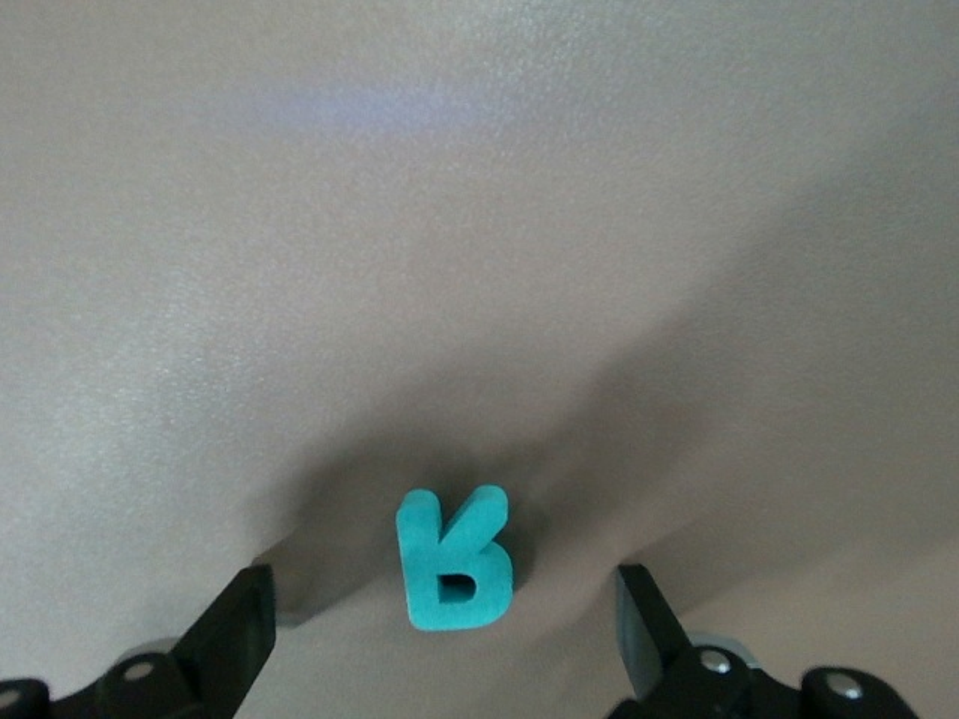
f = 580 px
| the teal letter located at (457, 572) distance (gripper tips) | 3.5 centimeters. |
